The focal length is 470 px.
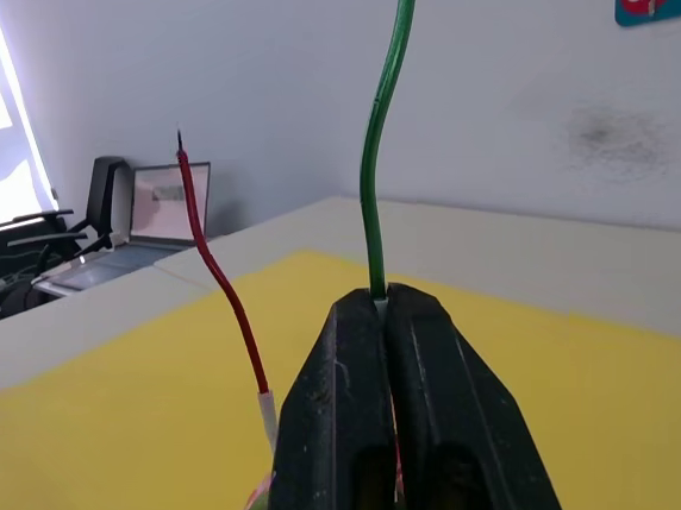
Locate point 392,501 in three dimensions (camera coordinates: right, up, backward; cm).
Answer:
(0.7, -3.3, -6.3)

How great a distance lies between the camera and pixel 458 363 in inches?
2.73

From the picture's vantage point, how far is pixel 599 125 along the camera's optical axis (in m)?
0.57

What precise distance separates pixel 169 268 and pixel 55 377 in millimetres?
257

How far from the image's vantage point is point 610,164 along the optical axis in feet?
1.90

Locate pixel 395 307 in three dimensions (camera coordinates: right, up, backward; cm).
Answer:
(1.0, -0.9, -8.4)

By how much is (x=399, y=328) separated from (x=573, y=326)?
0.35 meters

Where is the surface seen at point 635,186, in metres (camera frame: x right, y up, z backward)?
(0.363, 0.085, -0.568)

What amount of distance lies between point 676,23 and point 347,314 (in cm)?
60.2

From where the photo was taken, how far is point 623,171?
1.875 feet

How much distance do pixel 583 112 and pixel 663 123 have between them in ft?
0.29

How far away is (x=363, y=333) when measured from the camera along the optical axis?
7.4cm

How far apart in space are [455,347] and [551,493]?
0.02 m

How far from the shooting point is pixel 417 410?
0.209 feet

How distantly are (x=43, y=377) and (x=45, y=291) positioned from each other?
2.422ft

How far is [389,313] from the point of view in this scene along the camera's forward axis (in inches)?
3.32

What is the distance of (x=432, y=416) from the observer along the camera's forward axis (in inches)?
2.42

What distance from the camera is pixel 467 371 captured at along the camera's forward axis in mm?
68
